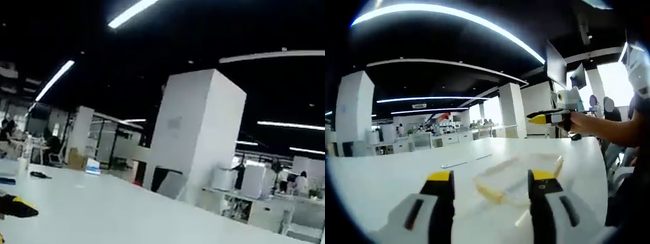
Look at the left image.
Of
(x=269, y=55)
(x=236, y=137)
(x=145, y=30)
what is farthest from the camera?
(x=236, y=137)

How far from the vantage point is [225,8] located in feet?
7.570

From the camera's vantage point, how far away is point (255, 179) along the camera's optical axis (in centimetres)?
235.2

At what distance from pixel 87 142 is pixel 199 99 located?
15.101 feet

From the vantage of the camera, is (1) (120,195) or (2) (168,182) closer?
(1) (120,195)

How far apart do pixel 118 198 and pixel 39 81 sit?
20.387 feet

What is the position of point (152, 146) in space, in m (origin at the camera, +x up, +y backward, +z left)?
(-0.434, -3.875, 0.175)

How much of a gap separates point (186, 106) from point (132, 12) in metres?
1.760

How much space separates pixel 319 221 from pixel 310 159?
137.09 inches

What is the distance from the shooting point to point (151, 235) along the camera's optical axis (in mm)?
626

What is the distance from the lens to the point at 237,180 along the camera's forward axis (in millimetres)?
2798

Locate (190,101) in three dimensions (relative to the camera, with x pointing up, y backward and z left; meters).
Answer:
(0.337, -3.514, -0.449)

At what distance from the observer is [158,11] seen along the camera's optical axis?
2699mm

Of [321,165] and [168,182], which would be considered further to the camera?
[321,165]

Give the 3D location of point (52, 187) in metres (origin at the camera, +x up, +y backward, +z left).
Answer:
(-0.293, -0.985, 0.582)

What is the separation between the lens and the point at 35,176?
3.750ft

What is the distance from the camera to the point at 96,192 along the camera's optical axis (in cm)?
114.6

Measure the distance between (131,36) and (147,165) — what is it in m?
2.248

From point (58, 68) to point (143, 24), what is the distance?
10.201ft

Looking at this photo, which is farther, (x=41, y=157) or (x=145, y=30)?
(x=41, y=157)

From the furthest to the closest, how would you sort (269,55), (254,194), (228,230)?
(269,55)
(254,194)
(228,230)

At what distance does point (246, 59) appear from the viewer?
2950 mm

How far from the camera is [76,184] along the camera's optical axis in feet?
4.013
